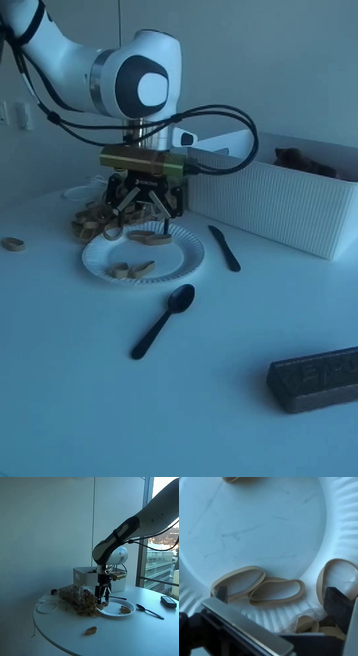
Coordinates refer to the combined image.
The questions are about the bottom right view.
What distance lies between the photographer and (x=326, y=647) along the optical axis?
0.294 feet

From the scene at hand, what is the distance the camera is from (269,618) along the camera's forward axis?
7.20 inches

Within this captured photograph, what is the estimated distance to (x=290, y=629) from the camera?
0.586 ft

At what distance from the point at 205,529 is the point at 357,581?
0.147m

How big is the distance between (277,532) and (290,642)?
0.365ft

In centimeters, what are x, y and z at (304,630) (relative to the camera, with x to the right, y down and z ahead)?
(3.4, 6.1, 17.9)

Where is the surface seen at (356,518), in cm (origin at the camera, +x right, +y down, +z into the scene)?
(7.8, -4.3, 17.7)

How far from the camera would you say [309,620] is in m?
0.176

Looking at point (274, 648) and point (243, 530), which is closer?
point (274, 648)

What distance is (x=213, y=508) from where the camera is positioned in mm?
154

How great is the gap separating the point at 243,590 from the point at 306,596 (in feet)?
0.209

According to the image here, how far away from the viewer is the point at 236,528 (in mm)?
163

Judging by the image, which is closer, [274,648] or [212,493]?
[274,648]

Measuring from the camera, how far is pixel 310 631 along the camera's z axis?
180mm

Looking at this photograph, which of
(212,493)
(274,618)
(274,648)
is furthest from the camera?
(274,618)

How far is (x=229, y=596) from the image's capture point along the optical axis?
174 mm

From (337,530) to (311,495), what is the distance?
41 millimetres
